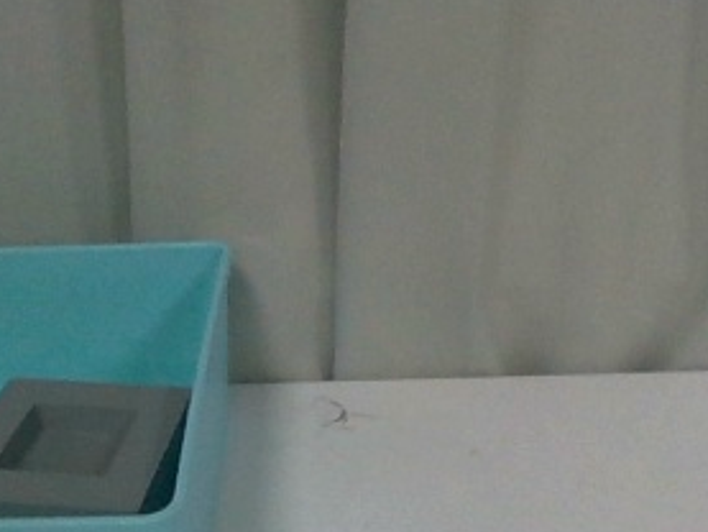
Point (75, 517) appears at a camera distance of 0.35 meters.
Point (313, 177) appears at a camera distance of 0.56 meters.
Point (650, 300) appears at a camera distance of 0.62 meters.
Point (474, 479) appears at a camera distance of 0.54 meters.
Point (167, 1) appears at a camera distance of 0.50 meters.
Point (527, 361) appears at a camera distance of 0.63 meters.
